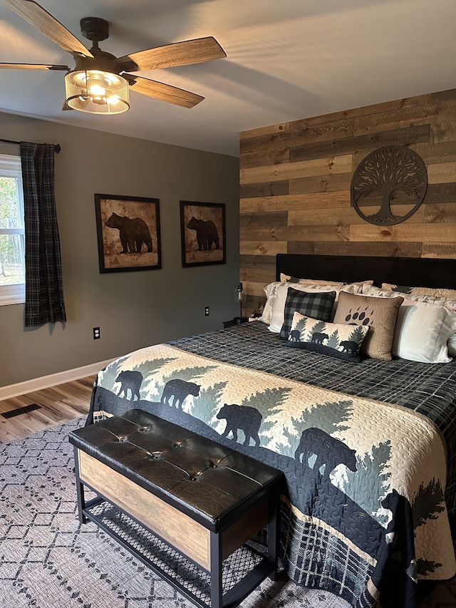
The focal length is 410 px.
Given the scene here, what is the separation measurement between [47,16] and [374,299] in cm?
219

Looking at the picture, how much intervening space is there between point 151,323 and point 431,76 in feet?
11.7

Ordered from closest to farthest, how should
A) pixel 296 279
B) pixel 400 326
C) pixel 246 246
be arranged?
pixel 400 326
pixel 296 279
pixel 246 246

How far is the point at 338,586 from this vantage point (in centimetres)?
159

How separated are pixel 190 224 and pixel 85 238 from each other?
4.70 ft

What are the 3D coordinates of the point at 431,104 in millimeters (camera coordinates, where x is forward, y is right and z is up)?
(3041, 1493, 1465)

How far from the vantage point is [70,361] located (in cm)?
418

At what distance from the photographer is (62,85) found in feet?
9.48

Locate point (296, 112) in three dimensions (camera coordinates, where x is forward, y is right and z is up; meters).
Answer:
(3.50, 0.57, 1.62)

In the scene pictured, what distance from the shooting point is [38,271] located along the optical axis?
3.74 metres

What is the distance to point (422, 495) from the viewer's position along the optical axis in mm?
1476

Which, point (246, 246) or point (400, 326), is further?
point (246, 246)

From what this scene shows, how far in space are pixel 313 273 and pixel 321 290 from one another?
0.69 m

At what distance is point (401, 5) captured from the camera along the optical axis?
1855 mm

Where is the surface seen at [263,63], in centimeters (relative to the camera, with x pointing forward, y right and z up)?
(246, 21, 143)

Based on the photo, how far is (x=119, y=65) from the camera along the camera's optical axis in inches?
78.7

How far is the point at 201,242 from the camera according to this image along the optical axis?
5332mm

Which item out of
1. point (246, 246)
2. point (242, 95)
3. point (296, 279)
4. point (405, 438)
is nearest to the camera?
point (405, 438)

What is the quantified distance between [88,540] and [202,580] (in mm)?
610

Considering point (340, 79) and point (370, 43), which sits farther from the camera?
point (340, 79)

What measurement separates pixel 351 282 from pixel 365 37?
187 centimetres

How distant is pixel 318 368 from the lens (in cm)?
234

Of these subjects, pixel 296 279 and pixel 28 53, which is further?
pixel 296 279
